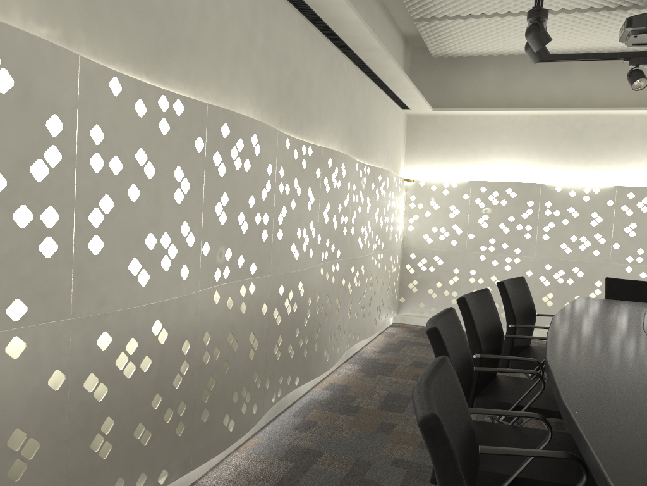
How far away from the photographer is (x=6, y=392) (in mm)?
1254

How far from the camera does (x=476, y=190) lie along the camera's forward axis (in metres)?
5.08

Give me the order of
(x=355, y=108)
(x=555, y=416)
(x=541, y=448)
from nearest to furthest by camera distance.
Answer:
(x=541, y=448) → (x=555, y=416) → (x=355, y=108)

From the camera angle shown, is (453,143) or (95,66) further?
(453,143)

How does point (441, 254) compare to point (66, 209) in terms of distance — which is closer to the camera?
point (66, 209)

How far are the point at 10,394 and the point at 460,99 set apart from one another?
476 cm

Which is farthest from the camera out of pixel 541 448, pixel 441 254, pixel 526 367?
pixel 441 254

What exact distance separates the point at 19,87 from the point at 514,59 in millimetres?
4739

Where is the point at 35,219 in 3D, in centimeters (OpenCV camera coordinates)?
(-66, -5, 128)

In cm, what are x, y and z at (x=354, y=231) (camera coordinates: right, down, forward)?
(20, -8, 374)

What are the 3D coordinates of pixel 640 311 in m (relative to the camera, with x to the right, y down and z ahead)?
(1.58, 0.34, 2.79)

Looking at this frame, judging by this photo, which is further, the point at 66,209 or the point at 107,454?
the point at 107,454

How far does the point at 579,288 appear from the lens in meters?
4.83

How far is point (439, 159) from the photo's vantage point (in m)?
5.33

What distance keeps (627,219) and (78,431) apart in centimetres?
459

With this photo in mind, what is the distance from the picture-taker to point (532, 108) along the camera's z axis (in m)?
4.82

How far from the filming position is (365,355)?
4.19 m

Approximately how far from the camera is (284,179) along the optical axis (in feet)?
8.54

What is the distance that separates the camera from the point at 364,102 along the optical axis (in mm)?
3972

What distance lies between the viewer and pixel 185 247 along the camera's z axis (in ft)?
6.08

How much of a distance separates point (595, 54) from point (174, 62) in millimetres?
2683

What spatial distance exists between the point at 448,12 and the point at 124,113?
3061 millimetres

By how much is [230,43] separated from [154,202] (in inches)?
32.2
